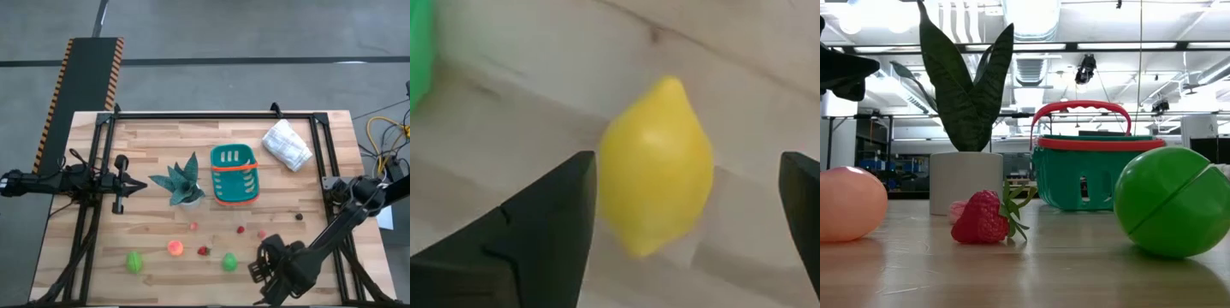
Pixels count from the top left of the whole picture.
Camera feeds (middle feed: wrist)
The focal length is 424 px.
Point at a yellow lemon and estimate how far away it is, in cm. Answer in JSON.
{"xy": [654, 167], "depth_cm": 14.0}
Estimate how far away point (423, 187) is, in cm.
18.0
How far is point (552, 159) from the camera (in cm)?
17.9
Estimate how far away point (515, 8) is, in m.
0.177
